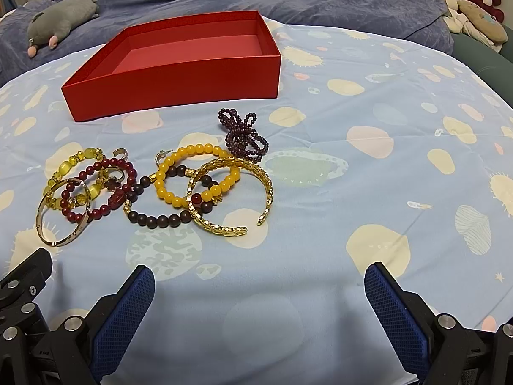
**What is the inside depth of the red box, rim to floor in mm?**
47 mm

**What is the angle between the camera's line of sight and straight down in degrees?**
39 deg

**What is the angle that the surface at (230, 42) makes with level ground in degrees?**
2 deg

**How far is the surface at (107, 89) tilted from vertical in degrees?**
0 deg

